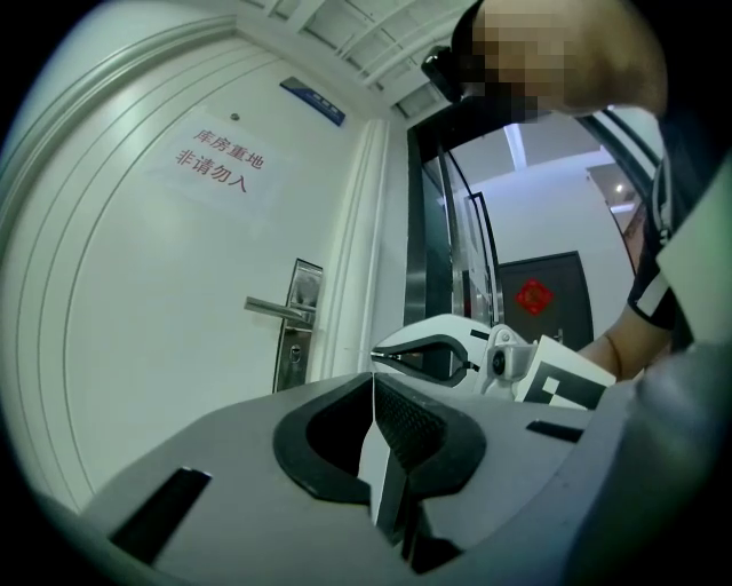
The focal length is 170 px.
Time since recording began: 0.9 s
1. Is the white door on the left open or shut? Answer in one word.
Shut
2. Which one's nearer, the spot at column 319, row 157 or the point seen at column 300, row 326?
point seen at column 300, row 326
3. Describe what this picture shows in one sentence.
A fisheye view from a gripper shows a white door with a Chinese notice on it, a second gripper, and a person on the right whose face is blurred out.
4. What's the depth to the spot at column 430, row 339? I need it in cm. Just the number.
15.8
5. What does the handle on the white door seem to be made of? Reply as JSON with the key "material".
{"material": "metal"}
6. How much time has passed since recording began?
0.9 s
